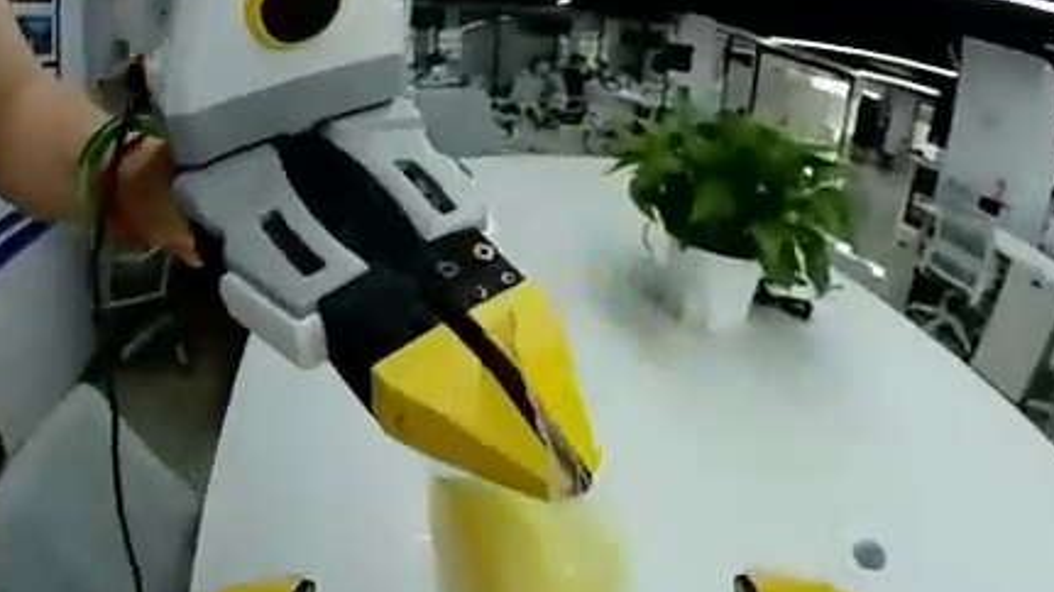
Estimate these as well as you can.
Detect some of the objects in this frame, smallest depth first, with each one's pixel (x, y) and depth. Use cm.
green potted plant: [739, 201], 60.1 cm
white plant pot: [710, 292], 70.0 cm

